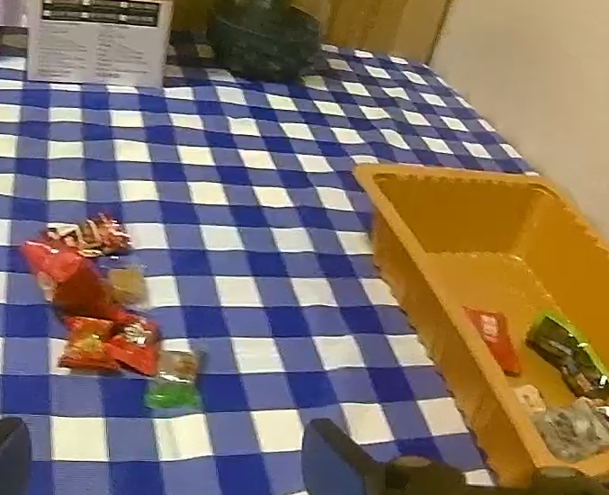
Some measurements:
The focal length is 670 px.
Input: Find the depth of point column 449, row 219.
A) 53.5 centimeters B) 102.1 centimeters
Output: A
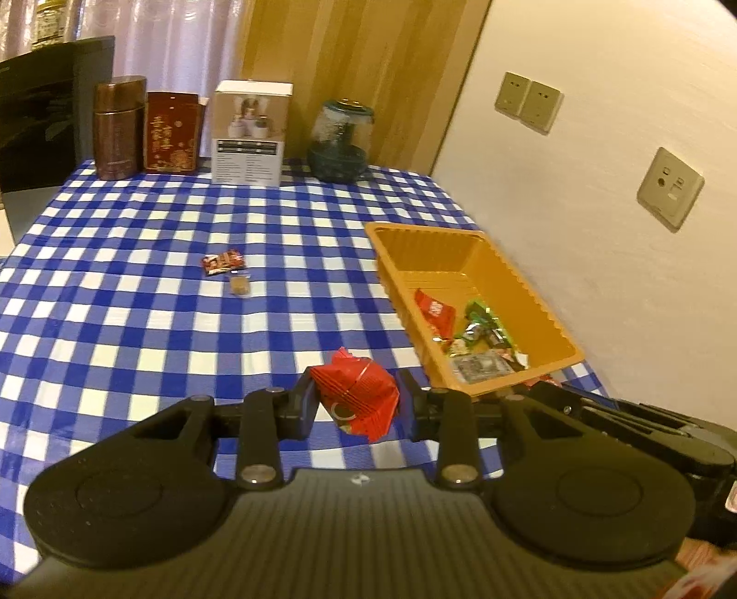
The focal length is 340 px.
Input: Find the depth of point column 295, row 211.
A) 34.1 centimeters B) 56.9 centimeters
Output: B
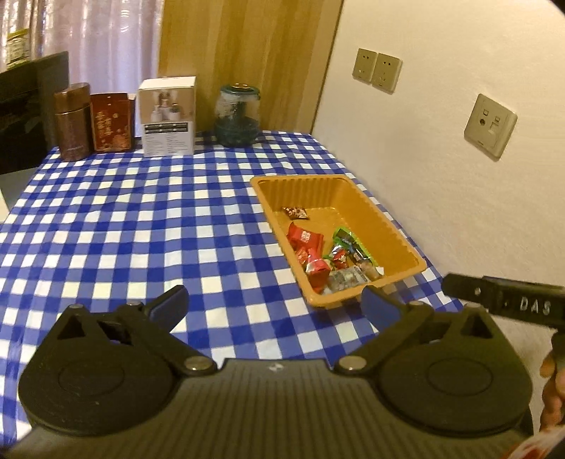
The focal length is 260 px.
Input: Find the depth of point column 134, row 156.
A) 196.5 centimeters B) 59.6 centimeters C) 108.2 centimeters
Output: B
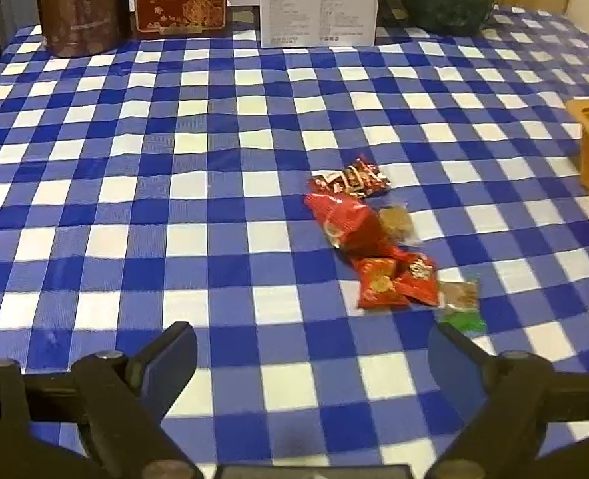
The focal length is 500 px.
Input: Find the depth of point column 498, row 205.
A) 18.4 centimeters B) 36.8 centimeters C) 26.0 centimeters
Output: B
